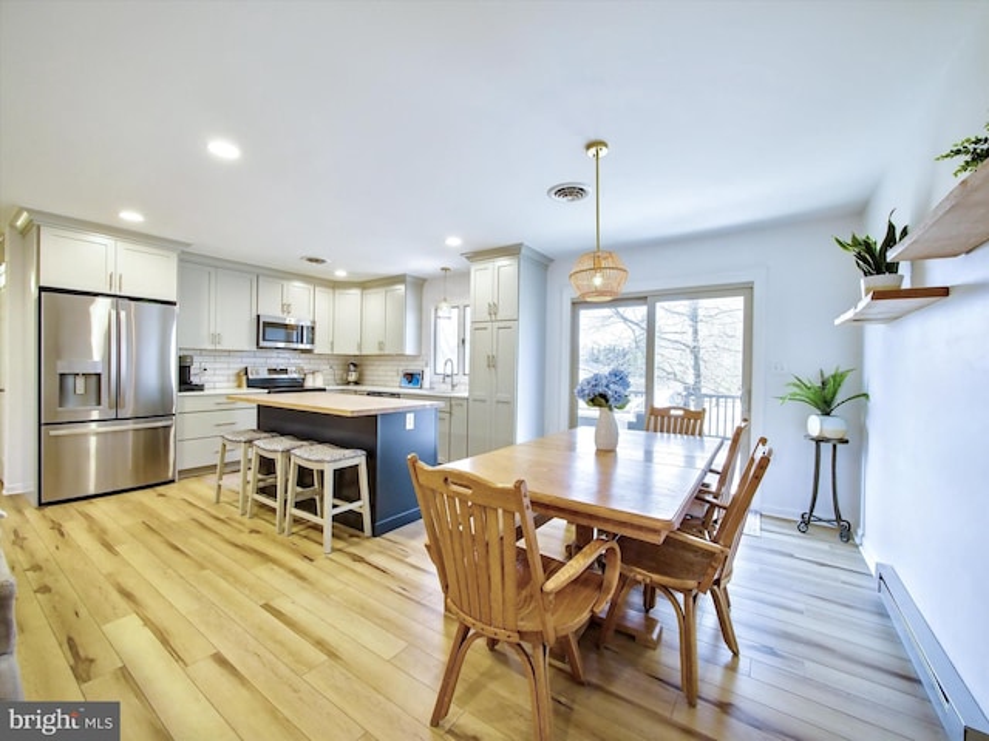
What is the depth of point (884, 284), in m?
2.068
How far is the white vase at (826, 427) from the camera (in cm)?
305.3
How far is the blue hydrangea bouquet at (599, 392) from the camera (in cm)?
226.5
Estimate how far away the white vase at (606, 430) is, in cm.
235.5
